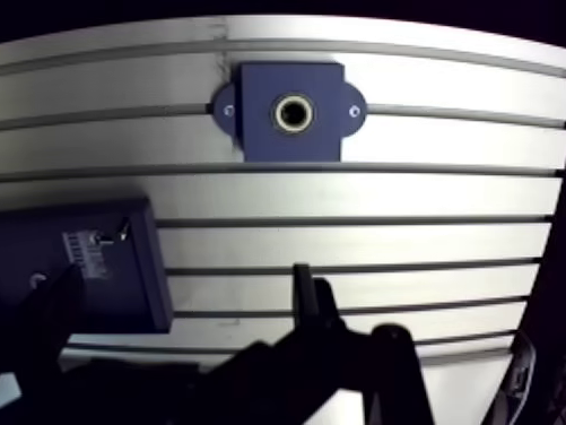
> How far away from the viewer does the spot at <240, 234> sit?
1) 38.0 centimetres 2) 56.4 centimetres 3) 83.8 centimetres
1)
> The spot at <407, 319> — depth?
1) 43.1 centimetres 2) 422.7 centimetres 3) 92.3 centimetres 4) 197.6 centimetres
1)
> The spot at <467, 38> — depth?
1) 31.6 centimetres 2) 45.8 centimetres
1)
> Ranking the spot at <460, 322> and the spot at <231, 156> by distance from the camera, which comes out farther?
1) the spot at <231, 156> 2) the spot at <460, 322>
2)
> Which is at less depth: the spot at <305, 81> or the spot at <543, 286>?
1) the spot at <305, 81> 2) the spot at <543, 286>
1)
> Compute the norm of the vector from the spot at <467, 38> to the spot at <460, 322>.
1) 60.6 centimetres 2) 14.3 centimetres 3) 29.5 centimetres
3)
